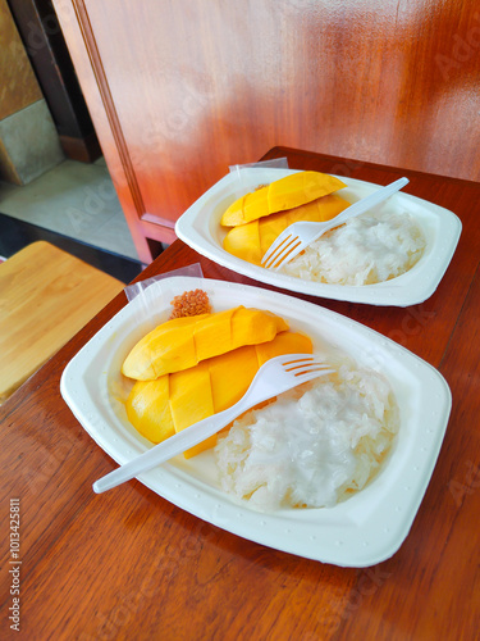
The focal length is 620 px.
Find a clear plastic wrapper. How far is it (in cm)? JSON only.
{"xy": [263, 164], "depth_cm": 54.8}
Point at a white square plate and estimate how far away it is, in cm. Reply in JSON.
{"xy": [199, 481], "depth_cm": 32.5}
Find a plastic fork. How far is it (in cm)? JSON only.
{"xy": [209, 426], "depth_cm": 33.8}
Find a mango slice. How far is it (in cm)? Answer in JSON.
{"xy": [202, 389], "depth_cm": 35.1}
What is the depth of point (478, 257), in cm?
44.3
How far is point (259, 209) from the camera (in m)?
0.466
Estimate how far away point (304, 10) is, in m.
0.607
